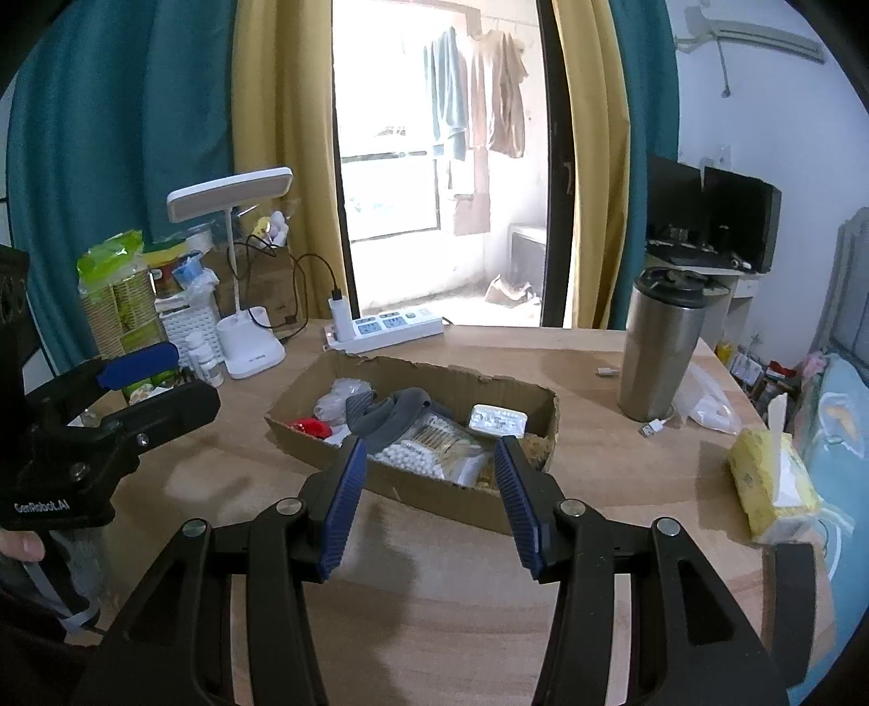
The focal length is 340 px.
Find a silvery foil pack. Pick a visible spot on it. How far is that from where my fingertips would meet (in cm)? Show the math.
Where the fingertips would meet: at (432, 447), depth ~ 12.9 cm
Silvery foil pack: at (497, 420), depth ~ 26.8 cm
Forward = object depth - fingertip depth = 26.8 - 12.9 = 13.9 cm
Right of the fingertips ~ 5.5 cm
Down from the fingertips ~ 1.7 cm
Distance = sqrt(forward**2 + right**2 + down**2) = sqrt(13.9**2 + 5.5**2 + 1.7**2) = 15.0 cm
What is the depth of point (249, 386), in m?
0.450
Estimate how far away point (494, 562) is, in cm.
22.4
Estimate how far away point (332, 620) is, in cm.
18.3
